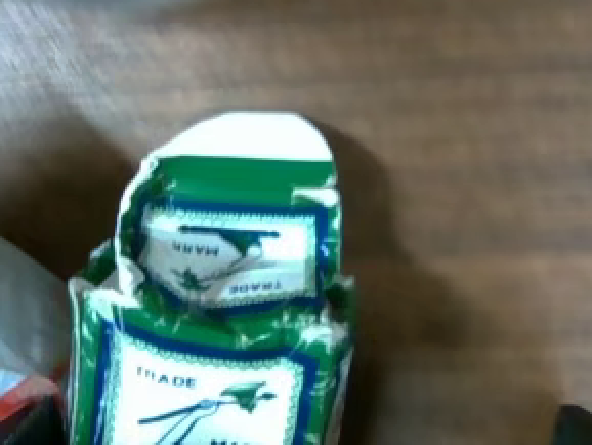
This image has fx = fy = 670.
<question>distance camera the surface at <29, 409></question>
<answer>Depth: 9.0 cm.</answer>
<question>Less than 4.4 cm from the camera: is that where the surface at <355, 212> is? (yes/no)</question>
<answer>no</answer>
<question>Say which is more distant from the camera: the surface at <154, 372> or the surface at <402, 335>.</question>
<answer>That's the surface at <402, 335>.</answer>
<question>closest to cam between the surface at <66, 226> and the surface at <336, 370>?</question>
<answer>Pretty sure it's the surface at <336, 370>.</answer>
